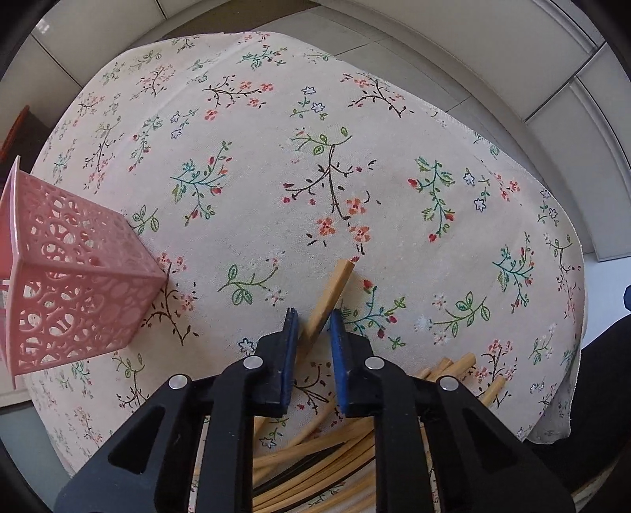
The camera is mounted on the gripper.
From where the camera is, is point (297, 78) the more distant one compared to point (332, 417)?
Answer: Yes.
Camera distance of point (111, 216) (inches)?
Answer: Along the camera's viewing axis, point (111, 216) is 4.5 inches out.
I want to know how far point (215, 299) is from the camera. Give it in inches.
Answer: In camera coordinates, point (215, 299) has a depth of 4.9 inches.
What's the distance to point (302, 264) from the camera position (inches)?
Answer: The range from the camera to point (302, 264) is 5.0 inches.
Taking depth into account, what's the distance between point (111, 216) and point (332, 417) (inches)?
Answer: Point (111, 216) and point (332, 417) are 7.3 inches apart.
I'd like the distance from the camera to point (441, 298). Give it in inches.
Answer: Measured from the camera, point (441, 298) is 4.9 inches away.
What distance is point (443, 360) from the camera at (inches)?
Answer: The photo places point (443, 360) at a depth of 4.7 inches.
